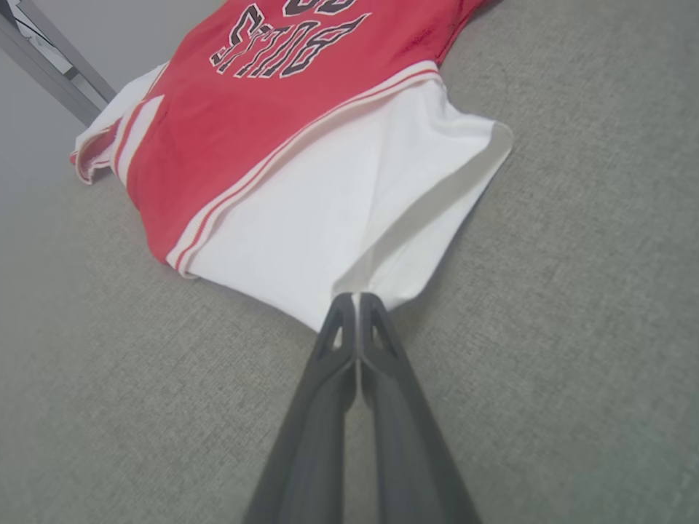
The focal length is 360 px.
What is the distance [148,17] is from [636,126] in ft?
2.217

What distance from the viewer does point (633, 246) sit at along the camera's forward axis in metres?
0.118

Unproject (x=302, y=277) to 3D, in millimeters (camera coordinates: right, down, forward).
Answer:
(-17, 6, 133)

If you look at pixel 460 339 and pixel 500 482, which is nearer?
pixel 500 482

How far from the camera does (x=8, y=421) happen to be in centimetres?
16.3

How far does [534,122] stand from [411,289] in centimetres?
9.9

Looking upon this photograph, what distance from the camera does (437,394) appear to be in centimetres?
11.3

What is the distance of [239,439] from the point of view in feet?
0.404

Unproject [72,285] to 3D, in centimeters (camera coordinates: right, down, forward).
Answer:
(-15.7, 1.3, 20.3)

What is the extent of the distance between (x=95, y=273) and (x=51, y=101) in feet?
1.598

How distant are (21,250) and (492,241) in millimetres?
328

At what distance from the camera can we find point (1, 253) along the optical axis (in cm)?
28.6

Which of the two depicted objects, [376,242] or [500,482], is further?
[376,242]

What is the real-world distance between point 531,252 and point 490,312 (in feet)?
0.092

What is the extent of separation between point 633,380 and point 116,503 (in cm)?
17.7

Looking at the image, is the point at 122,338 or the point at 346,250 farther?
the point at 122,338

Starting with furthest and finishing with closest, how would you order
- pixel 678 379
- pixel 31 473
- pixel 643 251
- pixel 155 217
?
pixel 155 217 > pixel 31 473 > pixel 643 251 > pixel 678 379

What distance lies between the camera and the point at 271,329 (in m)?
0.142

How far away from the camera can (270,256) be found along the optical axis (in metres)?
0.146

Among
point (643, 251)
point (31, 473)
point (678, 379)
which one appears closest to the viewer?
point (678, 379)

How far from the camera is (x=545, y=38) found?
18.4cm

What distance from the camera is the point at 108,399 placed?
14.8 centimetres

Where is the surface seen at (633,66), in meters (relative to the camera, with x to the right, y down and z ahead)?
(0.131, -0.091, 0.158)
